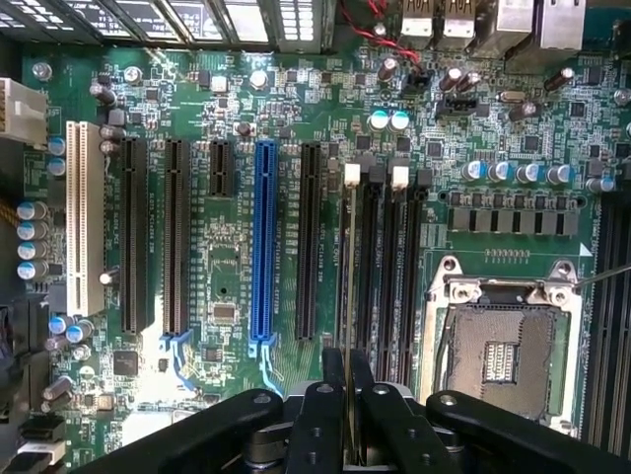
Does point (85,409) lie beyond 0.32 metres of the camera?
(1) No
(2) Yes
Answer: (1) No
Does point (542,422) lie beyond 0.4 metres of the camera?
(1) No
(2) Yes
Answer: (1) No
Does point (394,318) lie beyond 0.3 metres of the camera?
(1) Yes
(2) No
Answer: (2) No
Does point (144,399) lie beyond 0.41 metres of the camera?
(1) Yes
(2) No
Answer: (2) No
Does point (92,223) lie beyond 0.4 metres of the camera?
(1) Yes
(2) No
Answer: (2) No
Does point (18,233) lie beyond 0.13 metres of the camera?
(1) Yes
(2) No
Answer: (1) Yes
